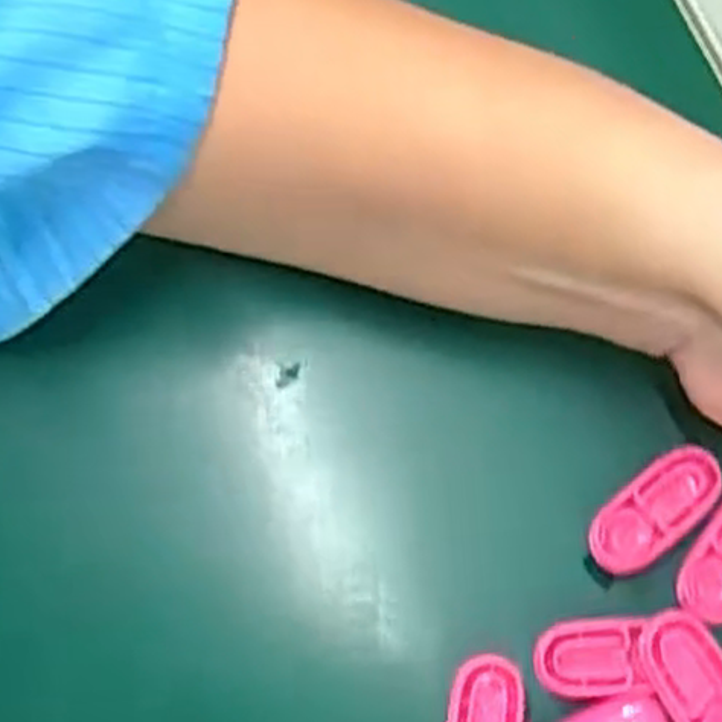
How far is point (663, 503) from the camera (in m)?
0.247
